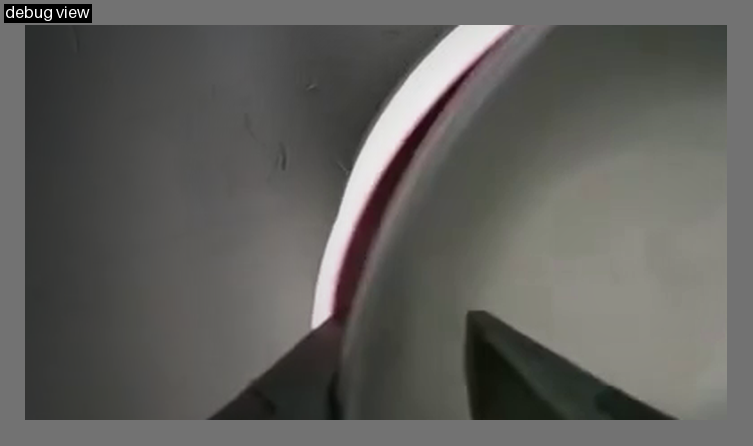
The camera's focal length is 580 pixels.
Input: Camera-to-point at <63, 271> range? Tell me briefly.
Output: The camera is 21.3 cm from the point at <63, 271>.
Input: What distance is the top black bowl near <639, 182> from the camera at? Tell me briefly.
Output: Its depth is about 14.2 cm.
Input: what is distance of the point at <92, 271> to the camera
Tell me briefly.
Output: Around 21.3 cm.
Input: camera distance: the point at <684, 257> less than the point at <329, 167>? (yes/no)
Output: yes
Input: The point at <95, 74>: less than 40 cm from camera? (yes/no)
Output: yes
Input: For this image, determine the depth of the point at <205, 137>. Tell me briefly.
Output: About 20.3 cm.
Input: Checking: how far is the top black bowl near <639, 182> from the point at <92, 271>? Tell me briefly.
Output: That's roughly 18.7 cm.
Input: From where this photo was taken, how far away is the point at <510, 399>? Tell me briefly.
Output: I'd estimate 8.1 cm.
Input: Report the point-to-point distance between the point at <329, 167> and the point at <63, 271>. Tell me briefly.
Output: About 10.8 cm apart.
